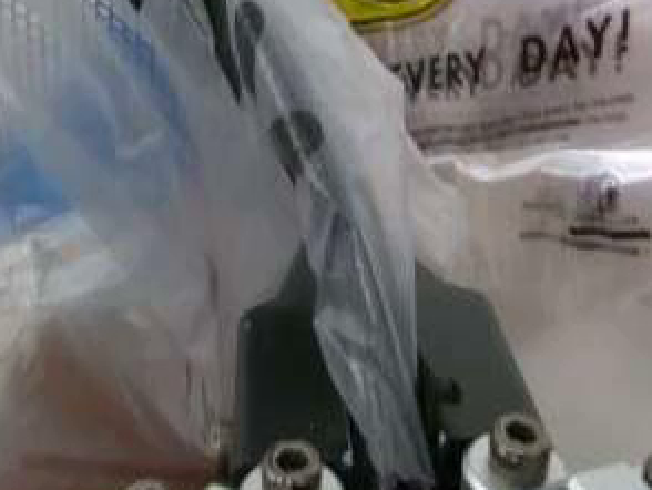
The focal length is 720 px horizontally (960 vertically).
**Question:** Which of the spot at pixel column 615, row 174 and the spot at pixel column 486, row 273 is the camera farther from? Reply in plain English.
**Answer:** That would be the spot at pixel column 486, row 273.

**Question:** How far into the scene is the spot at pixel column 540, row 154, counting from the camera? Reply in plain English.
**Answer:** 0.36 m or so.

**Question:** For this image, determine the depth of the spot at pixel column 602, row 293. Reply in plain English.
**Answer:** Looks like 0.37 m.

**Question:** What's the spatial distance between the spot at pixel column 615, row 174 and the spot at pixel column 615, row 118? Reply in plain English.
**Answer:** About 0.02 m, straight-line.

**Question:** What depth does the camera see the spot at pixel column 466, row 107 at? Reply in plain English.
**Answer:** Close to 0.38 m.

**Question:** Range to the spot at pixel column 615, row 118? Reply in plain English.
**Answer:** Maybe 0.33 m.

